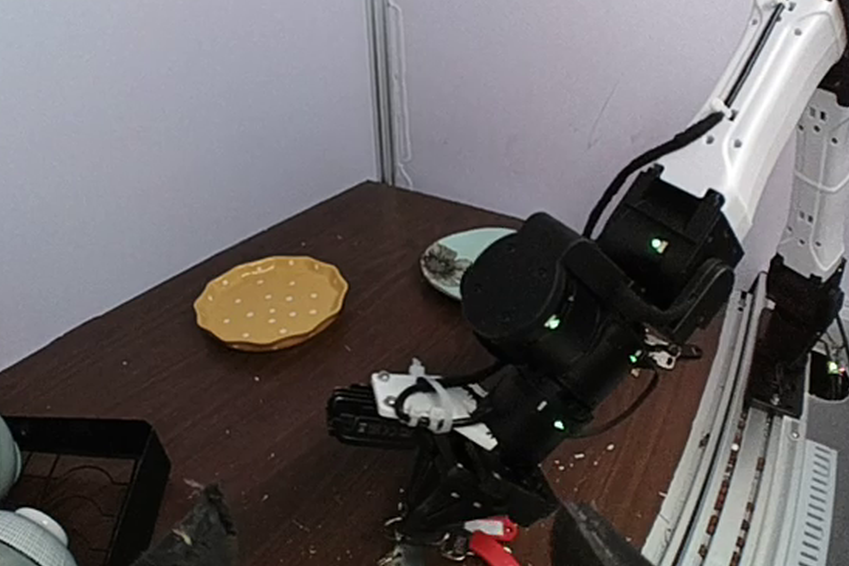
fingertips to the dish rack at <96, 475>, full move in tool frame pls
0.272 m left / 0.256 m down / 0.216 m forward.
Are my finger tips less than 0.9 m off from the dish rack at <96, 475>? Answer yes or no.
Yes.
